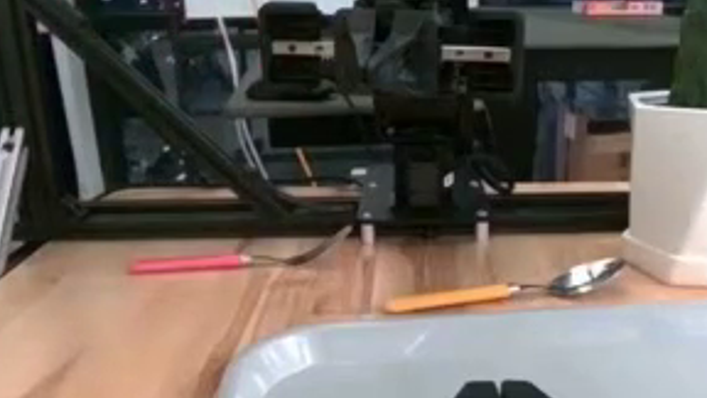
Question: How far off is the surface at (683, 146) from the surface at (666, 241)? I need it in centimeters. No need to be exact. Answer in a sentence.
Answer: Measured in 3D, the distance from the surface at (666, 241) to the surface at (683, 146) is 8 centimeters.

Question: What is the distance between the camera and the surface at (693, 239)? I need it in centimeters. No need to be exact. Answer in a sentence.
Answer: Relative to the camera, the surface at (693, 239) sits at a depth of 60 centimeters.

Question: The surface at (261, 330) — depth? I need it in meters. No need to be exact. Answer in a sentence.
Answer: Looking through the camera, the surface at (261, 330) is about 0.57 meters away.

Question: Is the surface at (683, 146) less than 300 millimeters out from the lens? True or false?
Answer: false

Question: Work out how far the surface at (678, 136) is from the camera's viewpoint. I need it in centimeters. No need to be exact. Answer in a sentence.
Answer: The distance between the lens and the surface at (678, 136) is 59 centimeters.

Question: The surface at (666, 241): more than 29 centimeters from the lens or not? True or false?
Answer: true

